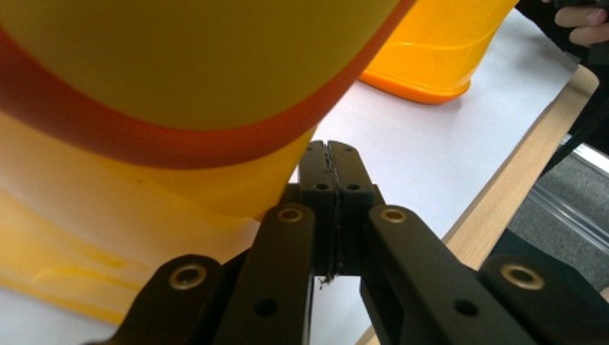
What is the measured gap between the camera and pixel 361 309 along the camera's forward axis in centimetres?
14.2

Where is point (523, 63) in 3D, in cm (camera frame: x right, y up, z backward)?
(21.7, 10.8, -30.6)

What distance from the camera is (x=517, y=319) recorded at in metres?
0.053

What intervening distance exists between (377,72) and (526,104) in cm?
13.9

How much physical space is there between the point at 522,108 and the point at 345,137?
16.8 centimetres

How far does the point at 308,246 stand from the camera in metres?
0.067

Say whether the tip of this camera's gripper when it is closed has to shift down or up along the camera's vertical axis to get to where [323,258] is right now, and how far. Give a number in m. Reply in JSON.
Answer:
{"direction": "down", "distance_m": 0.029}

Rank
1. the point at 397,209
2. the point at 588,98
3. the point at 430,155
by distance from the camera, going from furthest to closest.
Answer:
the point at 588,98, the point at 430,155, the point at 397,209

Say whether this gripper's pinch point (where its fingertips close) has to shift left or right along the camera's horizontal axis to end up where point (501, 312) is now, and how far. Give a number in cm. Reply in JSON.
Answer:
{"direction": "right", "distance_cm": 2.7}

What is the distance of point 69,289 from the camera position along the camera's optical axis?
12.7 centimetres

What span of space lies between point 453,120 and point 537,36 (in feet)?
0.729

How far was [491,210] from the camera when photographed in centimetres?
19.3

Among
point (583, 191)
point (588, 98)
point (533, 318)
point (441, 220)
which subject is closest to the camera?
point (533, 318)

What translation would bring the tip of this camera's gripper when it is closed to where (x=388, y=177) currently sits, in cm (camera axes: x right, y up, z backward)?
(4.6, -0.8, -8.3)

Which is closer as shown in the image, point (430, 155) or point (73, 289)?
point (73, 289)

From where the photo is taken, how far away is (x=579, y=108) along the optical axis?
0.284m

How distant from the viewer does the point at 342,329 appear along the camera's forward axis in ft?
0.446

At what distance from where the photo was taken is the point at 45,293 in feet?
0.408

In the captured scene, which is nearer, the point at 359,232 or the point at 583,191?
the point at 359,232

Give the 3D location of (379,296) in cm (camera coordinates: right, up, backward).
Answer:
(1.9, -3.1, -7.7)

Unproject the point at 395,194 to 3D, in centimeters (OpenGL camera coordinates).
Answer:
(5.3, -1.3, -18.3)

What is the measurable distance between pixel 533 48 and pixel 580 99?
7.7cm

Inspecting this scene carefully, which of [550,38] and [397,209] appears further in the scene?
[550,38]

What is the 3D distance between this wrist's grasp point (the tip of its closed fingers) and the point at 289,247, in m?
0.046

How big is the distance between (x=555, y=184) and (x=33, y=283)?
1.423 metres

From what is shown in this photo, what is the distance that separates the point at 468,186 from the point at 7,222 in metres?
0.242

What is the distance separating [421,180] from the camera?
0.194 m
